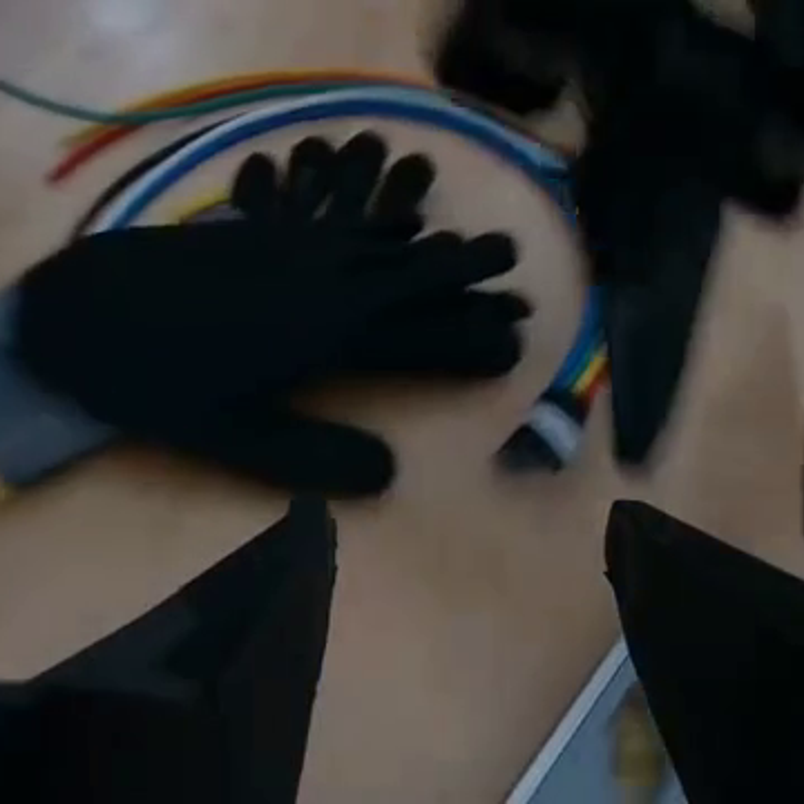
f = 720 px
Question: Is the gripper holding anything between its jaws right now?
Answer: No, its jaws are open with nothing between them.

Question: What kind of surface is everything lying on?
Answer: A light brown, wood-like surface

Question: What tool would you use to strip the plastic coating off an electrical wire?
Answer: Wire strippers

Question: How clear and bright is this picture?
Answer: It's dim and rather blurry, with the dark objects showing little detail.

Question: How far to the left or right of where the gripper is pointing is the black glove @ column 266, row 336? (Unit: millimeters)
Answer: 57 mm left

